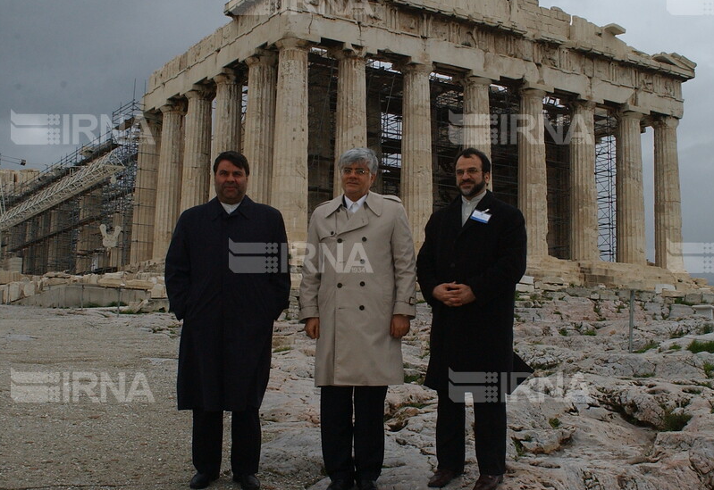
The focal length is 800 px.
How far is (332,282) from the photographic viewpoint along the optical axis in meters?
5.14

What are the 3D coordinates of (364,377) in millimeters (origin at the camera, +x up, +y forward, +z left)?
(-810, 4897, -44)

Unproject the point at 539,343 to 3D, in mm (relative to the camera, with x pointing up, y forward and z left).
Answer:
(-1427, 11565, -2648)

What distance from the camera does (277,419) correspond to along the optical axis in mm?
7038

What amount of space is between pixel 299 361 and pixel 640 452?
5417 millimetres

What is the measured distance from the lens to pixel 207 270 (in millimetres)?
5193

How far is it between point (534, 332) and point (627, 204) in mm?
19325

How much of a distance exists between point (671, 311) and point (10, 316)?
16.0m

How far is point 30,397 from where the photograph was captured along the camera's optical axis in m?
7.61

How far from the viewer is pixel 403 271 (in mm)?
5139

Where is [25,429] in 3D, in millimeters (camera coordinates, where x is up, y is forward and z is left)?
(-1445, 6292, 2590)

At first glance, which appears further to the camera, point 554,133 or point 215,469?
point 554,133

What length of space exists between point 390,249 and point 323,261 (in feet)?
1.47

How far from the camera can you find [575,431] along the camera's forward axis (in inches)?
236

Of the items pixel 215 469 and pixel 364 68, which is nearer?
pixel 215 469

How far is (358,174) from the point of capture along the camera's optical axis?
5265 millimetres

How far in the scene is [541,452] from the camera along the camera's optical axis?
5647mm

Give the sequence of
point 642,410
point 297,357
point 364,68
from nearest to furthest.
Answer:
point 642,410 < point 297,357 < point 364,68

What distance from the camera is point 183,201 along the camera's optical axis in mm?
29411

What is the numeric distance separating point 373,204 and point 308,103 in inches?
982

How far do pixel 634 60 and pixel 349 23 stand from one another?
12.9m

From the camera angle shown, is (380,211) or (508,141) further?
(508,141)

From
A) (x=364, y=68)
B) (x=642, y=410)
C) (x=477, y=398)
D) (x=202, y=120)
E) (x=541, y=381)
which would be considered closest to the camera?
(x=477, y=398)
